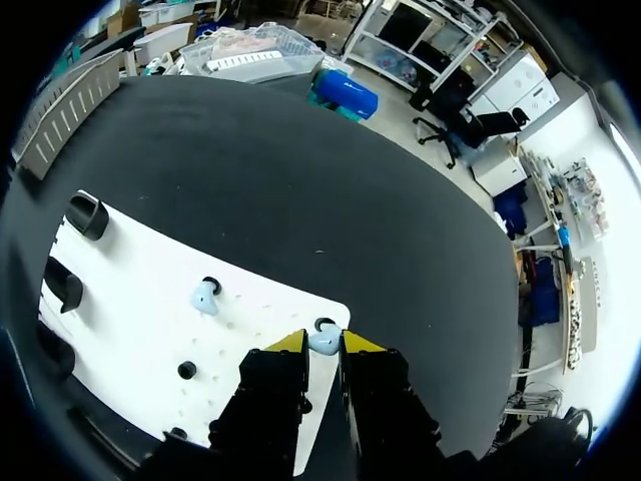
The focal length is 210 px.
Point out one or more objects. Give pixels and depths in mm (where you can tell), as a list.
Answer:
- board (131,302)
- pale blue earbud (323,342): 99 mm

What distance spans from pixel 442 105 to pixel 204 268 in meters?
3.007

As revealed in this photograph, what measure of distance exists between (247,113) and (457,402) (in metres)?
0.421

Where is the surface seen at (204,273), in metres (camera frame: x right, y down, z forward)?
(-0.082, 0.015, 0.128)

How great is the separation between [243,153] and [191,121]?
86 mm

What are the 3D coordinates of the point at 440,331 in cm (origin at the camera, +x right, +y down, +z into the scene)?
(12.2, 8.4, 18.8)

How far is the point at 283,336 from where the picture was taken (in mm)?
134

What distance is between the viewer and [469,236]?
25.6 cm

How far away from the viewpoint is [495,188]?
1847 millimetres

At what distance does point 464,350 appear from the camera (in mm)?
194

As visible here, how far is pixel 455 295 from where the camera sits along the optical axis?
21.1cm

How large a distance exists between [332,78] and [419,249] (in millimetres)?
1094

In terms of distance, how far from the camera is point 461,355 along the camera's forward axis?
190 millimetres

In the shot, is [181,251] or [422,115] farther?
[422,115]

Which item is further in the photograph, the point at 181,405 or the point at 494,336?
the point at 494,336

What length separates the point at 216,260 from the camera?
0.437ft

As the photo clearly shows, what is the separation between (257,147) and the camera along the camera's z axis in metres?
0.180

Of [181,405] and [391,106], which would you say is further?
[391,106]
